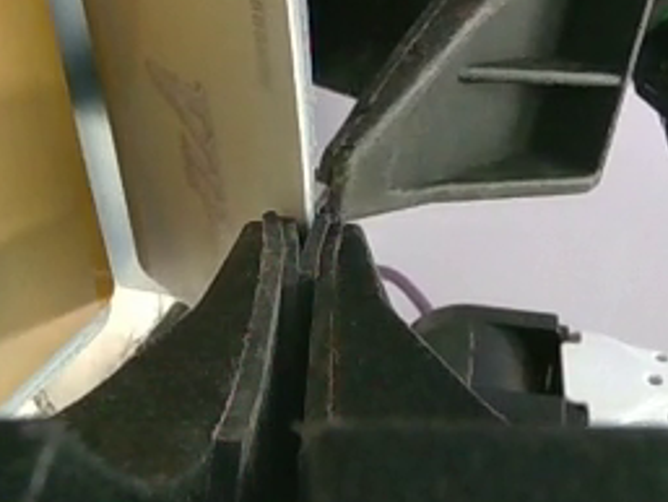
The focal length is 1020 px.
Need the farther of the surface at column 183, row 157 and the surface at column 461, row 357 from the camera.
The surface at column 461, row 357
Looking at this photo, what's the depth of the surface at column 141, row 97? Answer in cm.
Roughly 16.4 centimetres
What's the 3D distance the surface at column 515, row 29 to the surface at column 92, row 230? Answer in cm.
Roughly 8.7 centimetres
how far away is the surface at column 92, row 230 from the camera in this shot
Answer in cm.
Roughly 18.1 centimetres
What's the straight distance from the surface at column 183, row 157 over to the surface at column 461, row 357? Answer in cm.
Roughly 27.1 centimetres
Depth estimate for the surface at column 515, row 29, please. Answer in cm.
Roughly 19.1 centimetres
